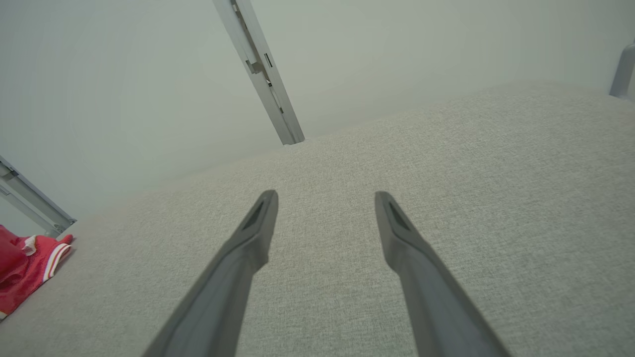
Prompt: checking depth order, the spot at pixel (x=204, y=113) or the spot at pixel (x=559, y=160) nearer the camera? Reply in plain English.
Response: The spot at pixel (x=559, y=160), by the look of it.

Prompt: From where this photo was taken, how far away is the spot at pixel (x=311, y=142)? Reply in plain English.
Response: Maybe 17.5 inches.

Prompt: Between the spot at pixel (x=62, y=341) and the spot at pixel (x=312, y=87), which is at greater depth? Reply in plain English.
Response: The spot at pixel (x=312, y=87) is the more distant one.

